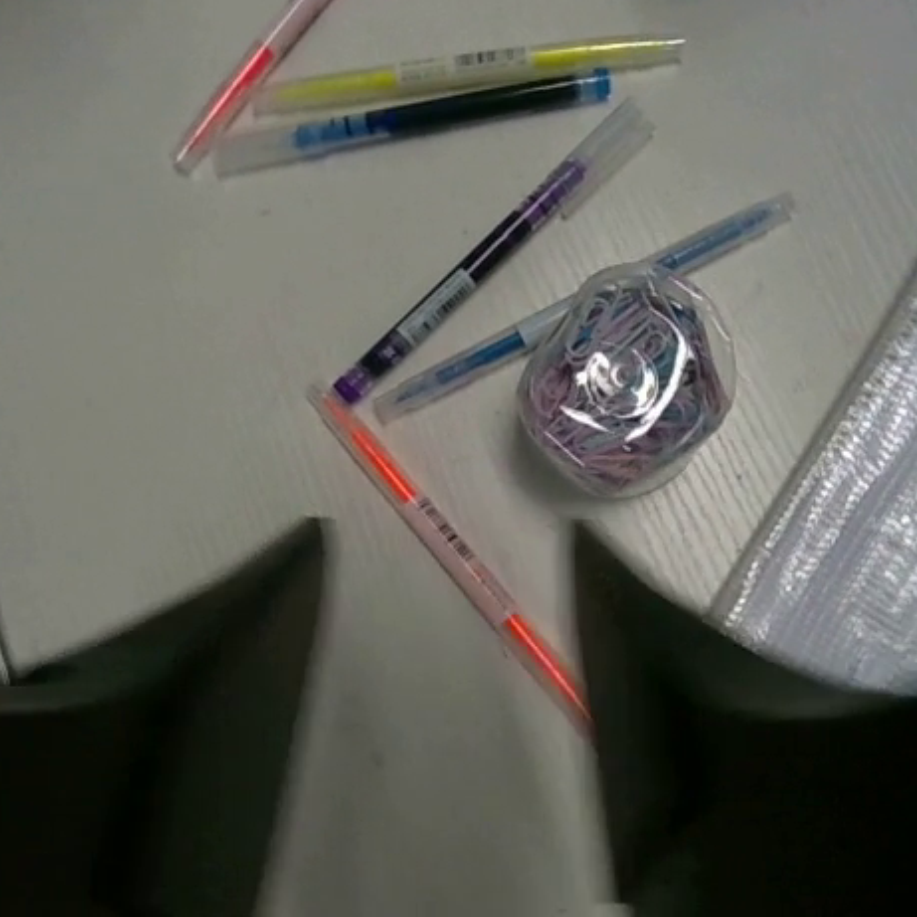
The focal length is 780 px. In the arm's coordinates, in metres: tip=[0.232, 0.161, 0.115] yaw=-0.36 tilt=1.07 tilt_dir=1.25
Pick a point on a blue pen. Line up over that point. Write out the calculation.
Blue pen: pixel (255, 150)
Where the gripper would land: (482, 559)
Error right in the picture ≈ -0.081 m
Error up in the picture ≈ 0.142 m
Picture right, in the arm's axes = (cos(yaw), sin(yaw)) = (cos(-0.36), sin(-0.36)) = (0.936, -0.352)
Picture up, in the arm's axes = (-sin(yaw), cos(yaw)) = (0.352, 0.936)
Move = error right × picture right + error up × picture up = -0.081 × (0.936, -0.352) + 0.142 × (0.352, 0.936) = (-0.026, 0.161) m
Goal = tip + move = (0.232, 0.161) + (-0.026, 0.161) = (0.206, 0.322) m
Length of the move = √((-0.026)² + 0.161²) = 0.163 m
Lined up already (within 0.02 m)? 0.163 ≥ 0.02, so no
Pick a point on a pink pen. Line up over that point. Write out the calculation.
Pink pen: pixel (305, 6)
Where the gripper would land: (482, 559)
Error right in the picture ≈ -0.066 m
Error up in the picture ≈ 0.198 m
Picture right, in the arm's axes = (cos(yaw), sin(yaw)) = (cos(-0.36), sin(-0.36)) = (0.936, -0.352)
Picture up, in the arm's axes = (-sin(yaw), cos(yaw)) = (0.352, 0.936)
Move = error right × picture right + error up × picture up = -0.066 × (0.936, -0.352) + 0.198 × (0.352, 0.936) = (0.008, 0.209) m
Goal = tip + move = (0.232, 0.161) + (0.008, 0.209) = (0.240, 0.370) m
Length of the move = √(0.008² + 0.209²) = 0.209 m
Lined up already (within 0.02 m)? 0.209 ≥ 0.02, so no
